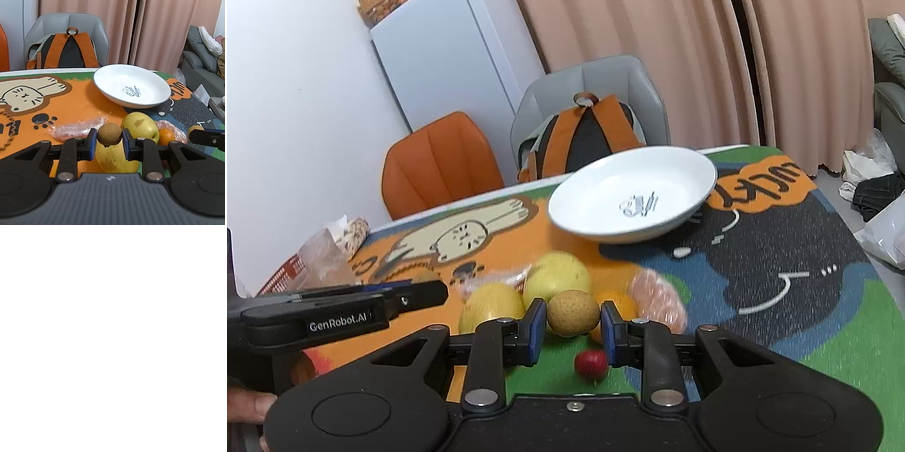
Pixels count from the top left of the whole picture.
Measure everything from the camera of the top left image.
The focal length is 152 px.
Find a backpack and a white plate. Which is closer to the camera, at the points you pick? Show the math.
Backpack: pixel (67, 51), depth ≈ 68.2 cm
White plate: pixel (112, 80), depth ≈ 42.3 cm
Depths: 42.3 < 68.2
Closer to the camera: white plate
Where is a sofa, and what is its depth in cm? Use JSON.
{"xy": [203, 57], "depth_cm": 168.4}
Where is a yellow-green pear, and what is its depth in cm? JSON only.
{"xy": [141, 126], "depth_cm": 22.6}
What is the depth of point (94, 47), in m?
0.75
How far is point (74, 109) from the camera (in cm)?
32.3
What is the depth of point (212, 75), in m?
1.59
